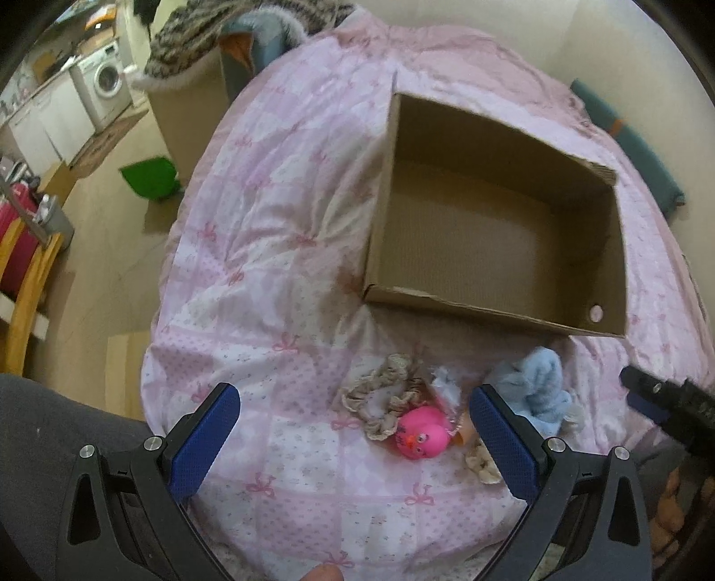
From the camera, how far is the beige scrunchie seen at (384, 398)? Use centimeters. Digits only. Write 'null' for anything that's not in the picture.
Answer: 23.2
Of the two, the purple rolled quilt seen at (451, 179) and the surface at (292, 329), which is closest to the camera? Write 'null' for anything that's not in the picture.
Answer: null
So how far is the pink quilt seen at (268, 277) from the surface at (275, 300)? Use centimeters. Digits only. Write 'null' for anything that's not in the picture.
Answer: 2.4
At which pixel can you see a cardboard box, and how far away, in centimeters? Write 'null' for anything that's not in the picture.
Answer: (486, 313), 18.9 cm
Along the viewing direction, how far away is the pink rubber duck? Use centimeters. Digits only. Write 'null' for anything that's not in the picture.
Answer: 18.5
